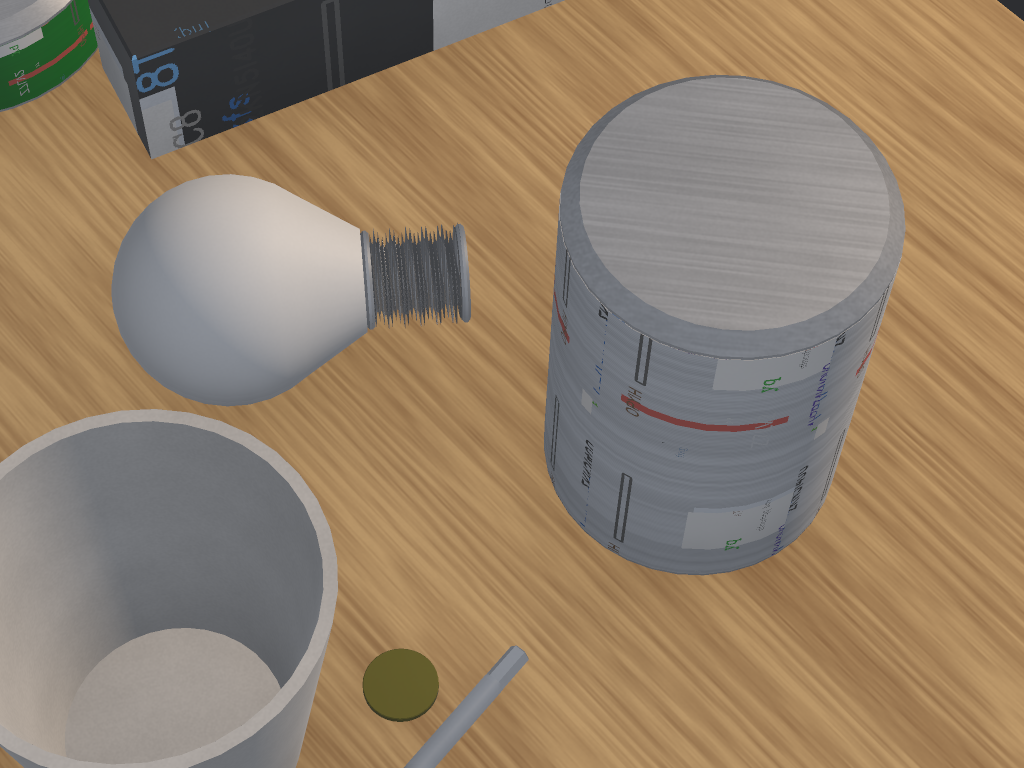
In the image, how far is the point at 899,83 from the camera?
0.619m

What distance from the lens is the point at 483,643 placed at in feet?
1.729

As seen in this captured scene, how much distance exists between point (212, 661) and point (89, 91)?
181 millimetres

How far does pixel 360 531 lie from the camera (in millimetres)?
542

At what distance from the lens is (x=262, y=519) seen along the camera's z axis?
1.560 ft

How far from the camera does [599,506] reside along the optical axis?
522 mm

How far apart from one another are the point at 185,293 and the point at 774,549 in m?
0.156

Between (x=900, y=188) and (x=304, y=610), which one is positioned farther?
(x=900, y=188)

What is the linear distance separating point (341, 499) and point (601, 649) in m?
0.076

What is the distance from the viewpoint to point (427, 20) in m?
0.608

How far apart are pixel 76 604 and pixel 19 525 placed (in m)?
0.038

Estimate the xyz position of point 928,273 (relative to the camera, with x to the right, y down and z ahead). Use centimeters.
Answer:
(11.2, -3.0, 58.5)

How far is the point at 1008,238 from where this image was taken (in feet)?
1.942

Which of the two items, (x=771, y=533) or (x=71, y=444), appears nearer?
(x=71, y=444)

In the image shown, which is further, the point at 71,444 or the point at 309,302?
the point at 309,302

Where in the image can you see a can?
[713,318]

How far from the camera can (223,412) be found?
559mm

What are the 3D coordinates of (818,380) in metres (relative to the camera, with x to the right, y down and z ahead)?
(0.065, -0.001, 0.463)
